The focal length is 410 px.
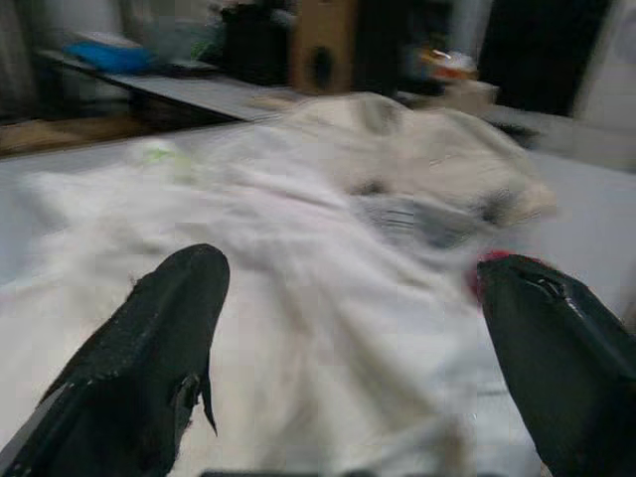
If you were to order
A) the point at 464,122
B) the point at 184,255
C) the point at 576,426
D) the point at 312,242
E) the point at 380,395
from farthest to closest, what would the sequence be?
the point at 464,122, the point at 312,242, the point at 380,395, the point at 184,255, the point at 576,426

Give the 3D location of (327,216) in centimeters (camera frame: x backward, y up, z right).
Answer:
(-29.7, 1.8, 0.4)

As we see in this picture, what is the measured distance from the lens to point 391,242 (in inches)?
12.52

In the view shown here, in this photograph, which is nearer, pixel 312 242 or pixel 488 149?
pixel 312 242

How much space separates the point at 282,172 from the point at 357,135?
19.1 centimetres

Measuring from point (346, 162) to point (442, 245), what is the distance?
0.567 ft

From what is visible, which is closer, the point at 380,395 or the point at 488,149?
the point at 380,395

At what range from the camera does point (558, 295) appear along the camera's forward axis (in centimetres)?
7.5

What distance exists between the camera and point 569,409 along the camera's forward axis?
2.70 inches

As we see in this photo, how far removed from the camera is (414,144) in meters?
0.510

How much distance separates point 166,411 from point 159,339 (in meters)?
0.013

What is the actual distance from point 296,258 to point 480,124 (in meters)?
0.359

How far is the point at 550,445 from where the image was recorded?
0.243ft

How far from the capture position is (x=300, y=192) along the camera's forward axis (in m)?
0.317

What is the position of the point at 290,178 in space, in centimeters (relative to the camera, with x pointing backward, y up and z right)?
(-33.7, 5.2, -2.6)

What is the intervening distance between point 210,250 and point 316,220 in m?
0.200

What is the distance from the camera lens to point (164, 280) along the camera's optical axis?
0.078m

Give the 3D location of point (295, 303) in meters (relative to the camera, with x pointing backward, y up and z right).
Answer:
(-0.254, -0.039, -0.016)

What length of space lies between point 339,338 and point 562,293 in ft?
0.552

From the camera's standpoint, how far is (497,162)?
510mm

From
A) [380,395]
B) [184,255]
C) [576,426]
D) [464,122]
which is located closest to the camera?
[576,426]

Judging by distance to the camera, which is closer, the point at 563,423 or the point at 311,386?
the point at 563,423

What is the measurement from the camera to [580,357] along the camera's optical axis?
66 mm
